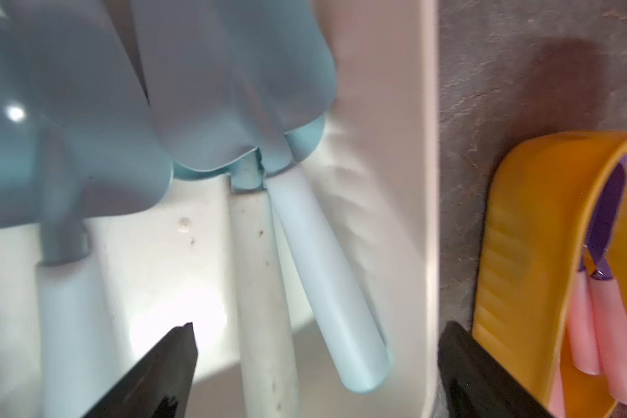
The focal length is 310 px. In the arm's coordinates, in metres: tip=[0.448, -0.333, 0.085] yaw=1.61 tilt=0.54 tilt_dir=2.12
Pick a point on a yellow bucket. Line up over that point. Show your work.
Yellow bucket: at (552, 174)
Where the gripper would land: (270, 273)
Offset right in the image ≈ 0.179 m
Offset up in the image ≈ 0.023 m
Image right, in the arm's axes = (cos(yaw), sin(yaw)) = (cos(1.61), sin(1.61)) = (-0.039, 0.999)
Image up, in the arm's axes = (-sin(yaw), cos(yaw)) = (-0.999, -0.039)
Move = offset right × image right + offset up × image up = 0.179 × (-0.039, 0.999) + 0.023 × (-0.999, -0.039) = (-0.030, 0.178) m
Target = tip + move = (0.448, -0.333) + (-0.030, 0.178) = (0.418, -0.155) m
Distance to move = √((-0.030)² + 0.178²) = 0.181 m
Lined up already (within 0.02 m)? 0.181 ≥ 0.02, so no
